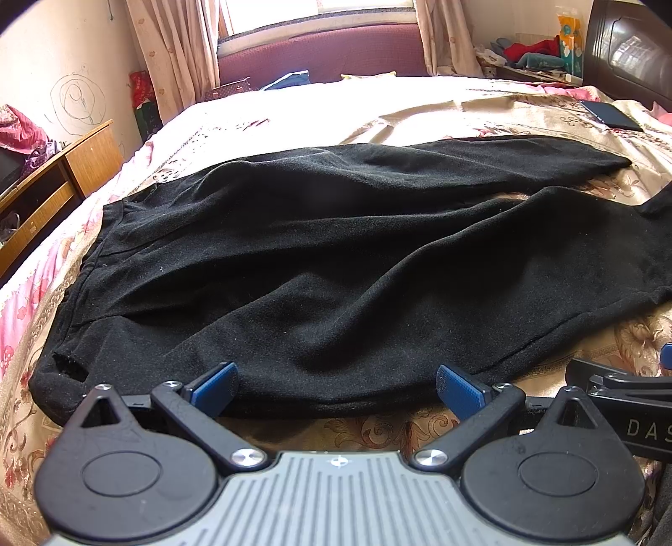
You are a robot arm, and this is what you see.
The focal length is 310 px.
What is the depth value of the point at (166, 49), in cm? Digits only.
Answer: 136.0
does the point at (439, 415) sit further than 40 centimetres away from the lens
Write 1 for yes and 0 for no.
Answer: 0
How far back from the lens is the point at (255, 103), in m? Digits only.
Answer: 0.865
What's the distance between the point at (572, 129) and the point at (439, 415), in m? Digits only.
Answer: 0.704
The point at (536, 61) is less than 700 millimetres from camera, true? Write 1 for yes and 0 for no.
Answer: 0
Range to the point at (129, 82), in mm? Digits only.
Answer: 1467
